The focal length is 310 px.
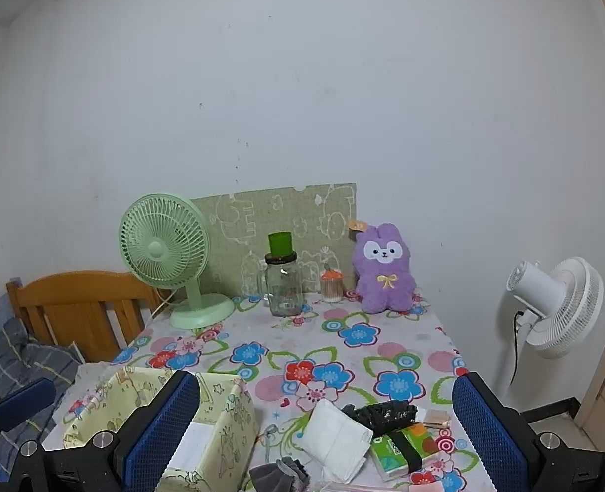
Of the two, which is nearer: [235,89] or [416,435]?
[416,435]

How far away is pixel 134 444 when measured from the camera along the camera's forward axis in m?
0.063

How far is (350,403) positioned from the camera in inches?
15.64

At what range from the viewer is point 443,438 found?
0.302 m

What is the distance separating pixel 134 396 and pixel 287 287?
0.413 m

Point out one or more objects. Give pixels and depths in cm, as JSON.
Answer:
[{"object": "grey sock", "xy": [281, 481], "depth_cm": 24.8}, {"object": "green tissue pack", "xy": [402, 449], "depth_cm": 27.7}, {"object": "folded white cloth", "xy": [338, 439], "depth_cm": 28.4}]

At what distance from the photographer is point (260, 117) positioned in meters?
0.738

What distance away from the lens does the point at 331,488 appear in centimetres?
24.3

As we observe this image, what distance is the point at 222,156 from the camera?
77.1 centimetres

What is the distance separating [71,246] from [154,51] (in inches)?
27.58

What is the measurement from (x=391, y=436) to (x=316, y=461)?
0.316 feet

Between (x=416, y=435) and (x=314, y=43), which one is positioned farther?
(x=314, y=43)

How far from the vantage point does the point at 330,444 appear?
0.940 ft

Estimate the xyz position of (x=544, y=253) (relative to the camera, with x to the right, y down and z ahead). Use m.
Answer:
(0.752, -0.003, 0.737)

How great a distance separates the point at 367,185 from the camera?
0.759 metres

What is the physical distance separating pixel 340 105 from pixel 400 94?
0.156m

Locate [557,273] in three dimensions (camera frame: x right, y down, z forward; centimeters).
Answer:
(70.5, 4.9, 62.9)
